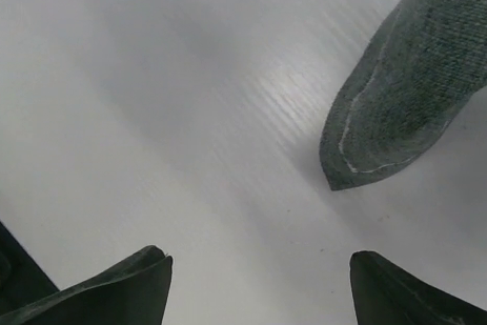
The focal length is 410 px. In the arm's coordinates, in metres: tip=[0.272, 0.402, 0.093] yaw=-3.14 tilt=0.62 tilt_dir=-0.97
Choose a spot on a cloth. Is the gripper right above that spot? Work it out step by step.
Cloth: at (484, 9)
Where the gripper would land: (315, 189)
Gap right in the image ≈ 0.060 m
Gap up in the image ≈ 0.080 m
Image right, in the arm's axes = (cos(yaw), sin(yaw)) = (cos(-3.14), sin(-3.14)) = (-1.000, -0.002)
Image up, in the arm's axes = (-sin(yaw), cos(yaw)) = (0.002, -1.000)
Move = gap right × image right + gap up × image up = 0.060 × (-1.000, -0.002) + 0.080 × (0.002, -1.000) = (-0.060, -0.080) m
Target = tip + move = (0.272, 0.402) + (-0.060, -0.080) = (0.212, 0.322) m
Length of the move = √((-0.060)² + (-0.080)²) = 0.100 m
Lined up (within 0.02 m)? 0.100 ≥ 0.02, so no
